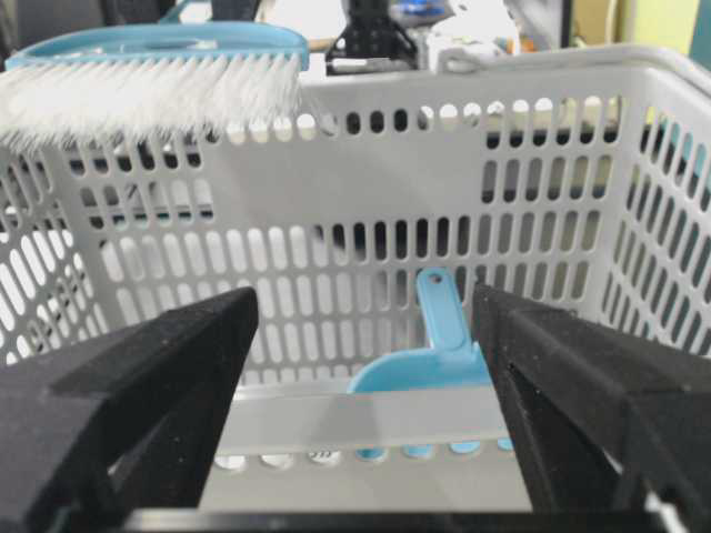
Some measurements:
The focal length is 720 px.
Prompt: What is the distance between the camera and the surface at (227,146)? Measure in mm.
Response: 384 millimeters.

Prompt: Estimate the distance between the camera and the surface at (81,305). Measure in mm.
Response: 434 millimeters.

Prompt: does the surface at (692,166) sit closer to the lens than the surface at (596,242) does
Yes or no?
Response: Yes.

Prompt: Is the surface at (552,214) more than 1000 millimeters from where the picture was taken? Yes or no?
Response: No.

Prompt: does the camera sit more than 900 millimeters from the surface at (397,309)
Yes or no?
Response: No.

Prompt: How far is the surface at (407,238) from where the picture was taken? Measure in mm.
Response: 421 millimeters.

